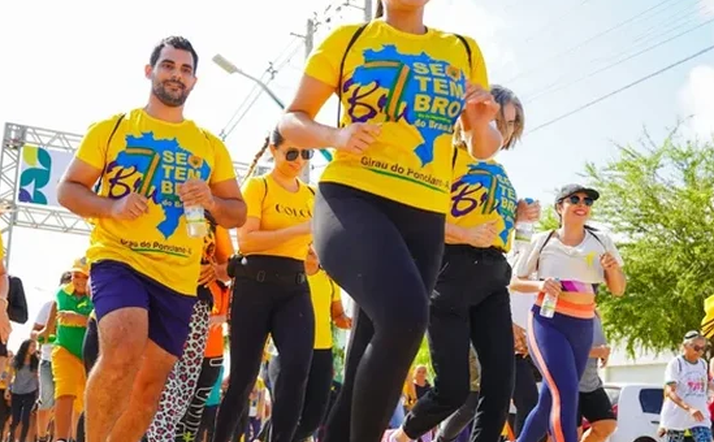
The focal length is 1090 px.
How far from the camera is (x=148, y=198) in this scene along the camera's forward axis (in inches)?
198

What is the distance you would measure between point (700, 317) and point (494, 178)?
73.5 ft

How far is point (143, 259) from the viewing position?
4.93 m

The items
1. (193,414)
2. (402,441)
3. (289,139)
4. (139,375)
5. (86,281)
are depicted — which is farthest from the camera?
(86,281)

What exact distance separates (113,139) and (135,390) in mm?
1176

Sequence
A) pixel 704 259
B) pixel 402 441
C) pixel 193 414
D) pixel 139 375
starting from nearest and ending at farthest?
pixel 139 375
pixel 402 441
pixel 193 414
pixel 704 259

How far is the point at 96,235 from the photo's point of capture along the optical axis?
509 cm

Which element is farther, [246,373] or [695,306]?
[695,306]

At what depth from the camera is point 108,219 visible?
498 cm

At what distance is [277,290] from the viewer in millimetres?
6209

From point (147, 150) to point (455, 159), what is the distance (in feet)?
5.22

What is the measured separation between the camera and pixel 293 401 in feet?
20.6

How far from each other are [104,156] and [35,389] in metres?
15.7

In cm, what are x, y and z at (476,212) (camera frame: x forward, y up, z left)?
(559, 4, -61)

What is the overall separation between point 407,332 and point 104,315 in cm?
172

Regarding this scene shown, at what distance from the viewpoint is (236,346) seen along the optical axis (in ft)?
20.3

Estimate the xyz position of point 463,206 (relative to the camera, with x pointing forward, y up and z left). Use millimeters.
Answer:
(5586, 77, -547)

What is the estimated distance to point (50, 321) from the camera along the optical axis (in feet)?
36.7

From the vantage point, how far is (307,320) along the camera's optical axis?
20.5ft

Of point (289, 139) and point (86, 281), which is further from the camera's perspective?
point (86, 281)

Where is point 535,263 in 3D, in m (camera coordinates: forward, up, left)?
(7.37, -0.29, -1.21)

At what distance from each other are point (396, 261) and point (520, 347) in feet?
22.5
